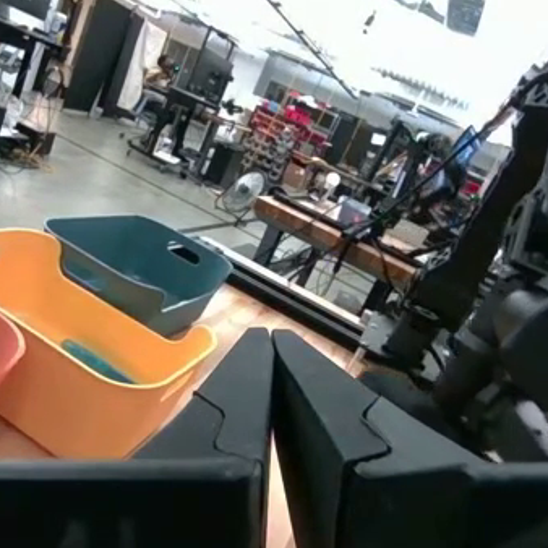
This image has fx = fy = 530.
how far ahead along the gripper direction is the orange bin at 89,415 16.6 centimeters
Which one, up or down in the camera frame, makes the tool point straight at the orange bin at 89,415? down
Is the gripper currently to the right of the orange bin at 89,415, so that it must move left? yep
